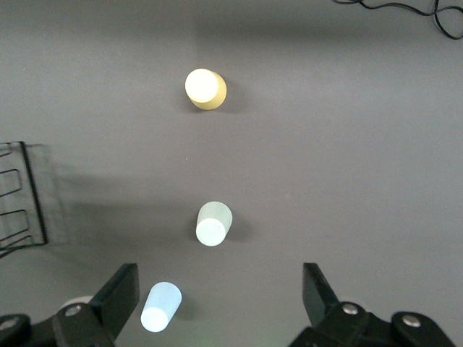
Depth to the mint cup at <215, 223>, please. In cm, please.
52.3 cm
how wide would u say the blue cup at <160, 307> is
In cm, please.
6.7 cm
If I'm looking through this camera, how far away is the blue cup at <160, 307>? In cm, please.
57.2 cm
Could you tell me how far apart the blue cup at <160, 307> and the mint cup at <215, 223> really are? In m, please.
0.221 m
